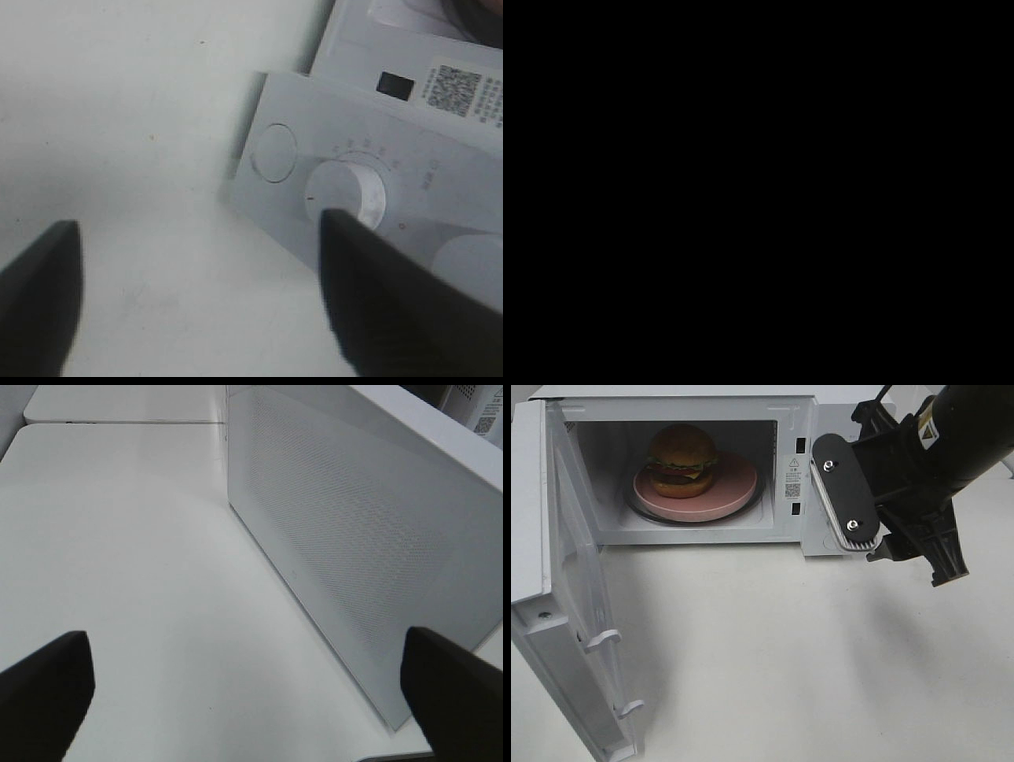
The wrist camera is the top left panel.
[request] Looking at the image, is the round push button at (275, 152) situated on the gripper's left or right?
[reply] right
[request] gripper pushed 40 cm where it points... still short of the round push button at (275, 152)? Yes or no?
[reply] no
